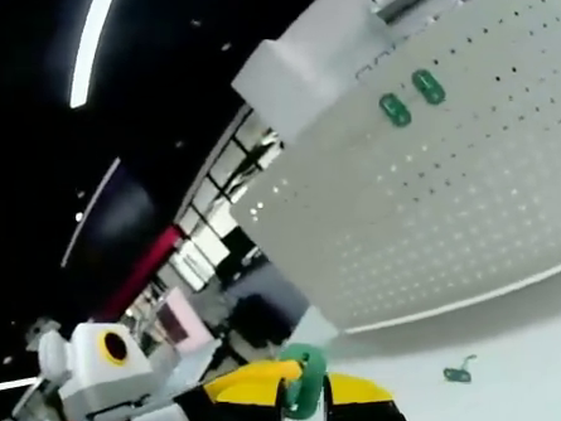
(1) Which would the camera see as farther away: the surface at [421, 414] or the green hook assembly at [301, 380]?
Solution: the surface at [421, 414]
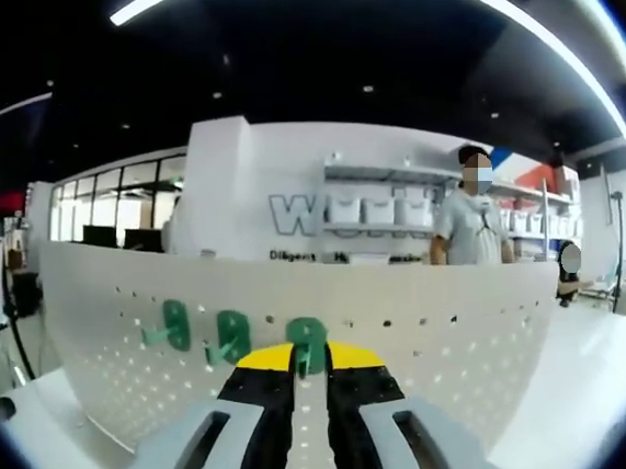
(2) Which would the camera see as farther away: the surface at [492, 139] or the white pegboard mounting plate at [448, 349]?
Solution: the surface at [492, 139]
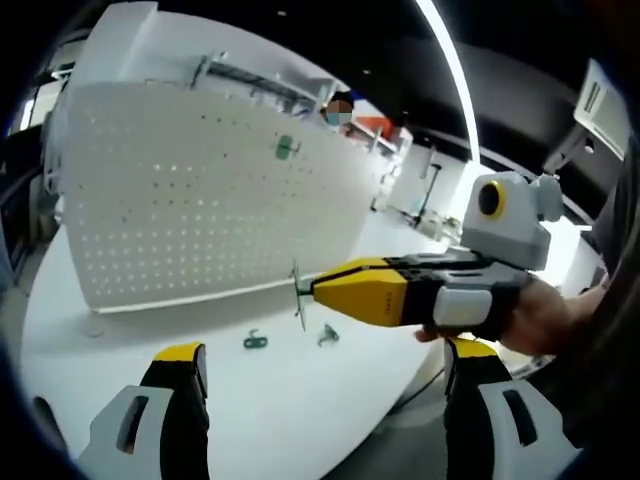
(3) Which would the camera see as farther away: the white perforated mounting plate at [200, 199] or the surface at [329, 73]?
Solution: the surface at [329, 73]
